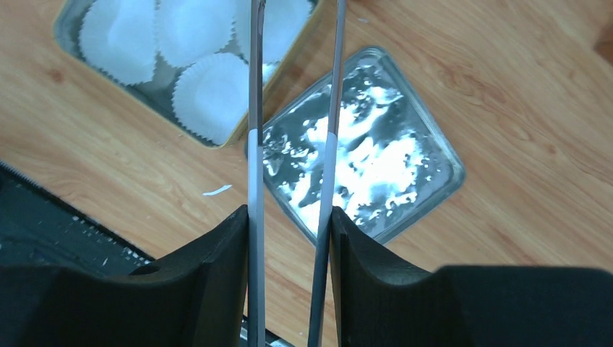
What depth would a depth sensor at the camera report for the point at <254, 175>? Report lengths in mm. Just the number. 131
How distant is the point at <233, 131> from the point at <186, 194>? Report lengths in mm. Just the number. 109
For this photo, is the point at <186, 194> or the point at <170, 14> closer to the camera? point at <170, 14>
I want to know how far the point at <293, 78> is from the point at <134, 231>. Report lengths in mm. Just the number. 250
